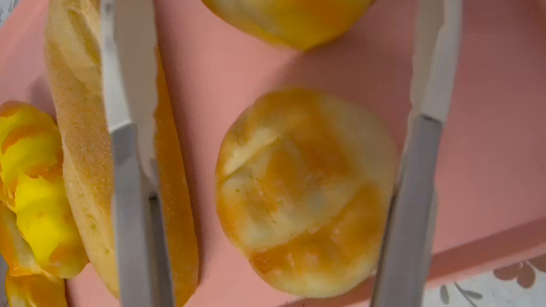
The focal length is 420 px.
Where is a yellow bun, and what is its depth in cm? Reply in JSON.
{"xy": [305, 169], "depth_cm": 15.0}
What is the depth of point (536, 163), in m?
0.147
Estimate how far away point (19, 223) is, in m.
0.286
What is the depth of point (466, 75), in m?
0.159
